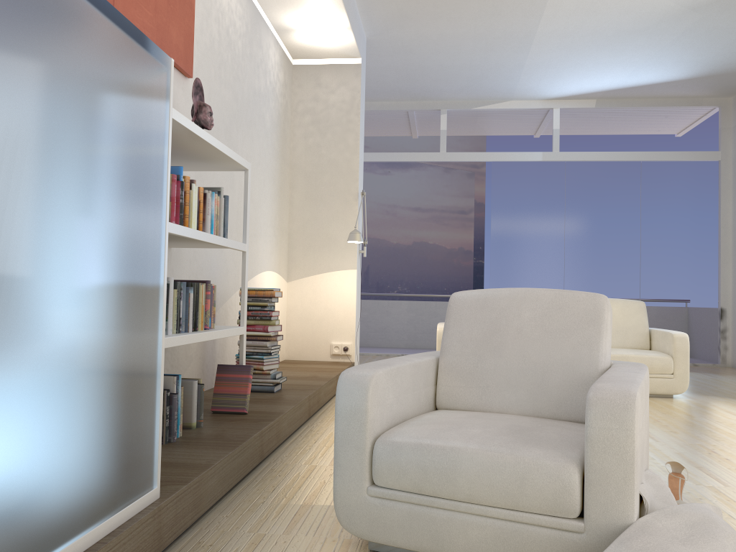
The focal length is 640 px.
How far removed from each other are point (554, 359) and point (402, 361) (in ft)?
1.82

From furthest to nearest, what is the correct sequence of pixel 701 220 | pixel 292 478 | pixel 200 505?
1. pixel 701 220
2. pixel 292 478
3. pixel 200 505

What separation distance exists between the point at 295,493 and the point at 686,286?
7.49 metres

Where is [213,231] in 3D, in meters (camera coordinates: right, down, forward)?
(-0.78, -0.22, 3.21)

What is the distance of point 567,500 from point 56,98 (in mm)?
1634

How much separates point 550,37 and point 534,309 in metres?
5.16

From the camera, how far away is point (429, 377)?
97.8 inches

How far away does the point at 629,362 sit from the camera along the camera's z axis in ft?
8.05

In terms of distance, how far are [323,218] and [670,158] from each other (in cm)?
509

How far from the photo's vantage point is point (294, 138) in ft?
21.4

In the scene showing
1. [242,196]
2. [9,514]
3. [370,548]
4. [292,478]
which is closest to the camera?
[9,514]

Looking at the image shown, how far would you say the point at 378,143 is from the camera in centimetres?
1484

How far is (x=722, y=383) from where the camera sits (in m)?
6.62

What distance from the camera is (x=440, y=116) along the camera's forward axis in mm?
8935

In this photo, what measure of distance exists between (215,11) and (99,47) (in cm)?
298

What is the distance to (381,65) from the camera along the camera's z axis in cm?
759

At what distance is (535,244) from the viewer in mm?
8753

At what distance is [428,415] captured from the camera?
7.54 ft

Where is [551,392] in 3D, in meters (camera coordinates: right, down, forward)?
(0.66, 0.42, 2.31)

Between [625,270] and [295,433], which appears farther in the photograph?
[625,270]

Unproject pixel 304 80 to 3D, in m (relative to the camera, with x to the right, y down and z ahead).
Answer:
(-0.65, -2.00, 6.53)

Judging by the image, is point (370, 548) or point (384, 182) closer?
point (370, 548)

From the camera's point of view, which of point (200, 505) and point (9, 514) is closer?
point (9, 514)
